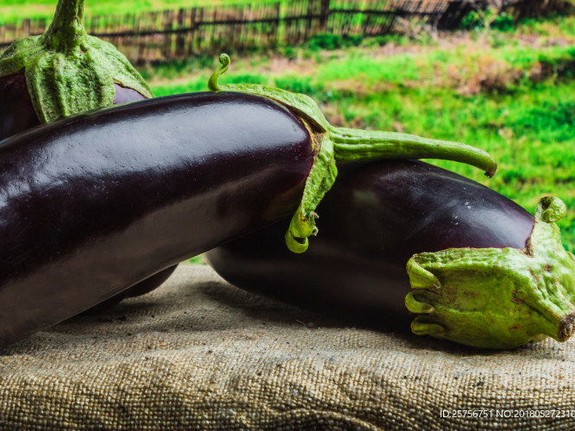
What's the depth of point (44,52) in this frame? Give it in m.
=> about 0.445 metres
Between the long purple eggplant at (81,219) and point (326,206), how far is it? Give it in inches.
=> about 3.8 inches
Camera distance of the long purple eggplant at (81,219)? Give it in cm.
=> about 41.3 centimetres
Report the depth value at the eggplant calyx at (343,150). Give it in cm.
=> about 44.0 centimetres
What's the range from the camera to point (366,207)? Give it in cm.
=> about 43.5 centimetres
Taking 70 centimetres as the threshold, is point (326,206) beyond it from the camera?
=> no
